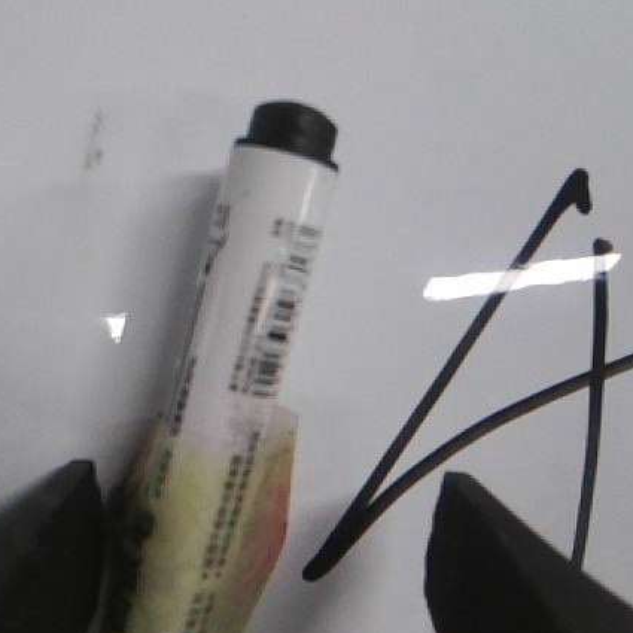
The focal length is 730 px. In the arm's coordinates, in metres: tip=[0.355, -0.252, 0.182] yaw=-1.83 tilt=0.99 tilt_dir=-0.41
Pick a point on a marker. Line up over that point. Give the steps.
Marker: pixel (270, 306)
Going straight down, the gripper lands at: (264, 523)
Offset right in the image ≈ -0.009 m
Offset up in the image ≈ 0.017 m
Image right, in the arm's axes = (cos(yaw), sin(yaw)) = (cos(-1.83), sin(-1.83)) = (-0.256, -0.967)
Image up, in the arm's axes = (-sin(yaw), cos(yaw)) = (0.967, -0.256)
Move = offset right · image right + offset up · image up = -0.009 · (-0.256, -0.967) + 0.017 · (0.967, -0.256) = (0.019, 0.004) m
Goal = tip + move = (0.355, -0.252) + (0.019, 0.004) = (0.374, -0.248) m
Distance to move = √(0.019² + 0.004²) = 0.019 m
Lined up already (within 0.02 m)? 0.019 < 0.02, so yes
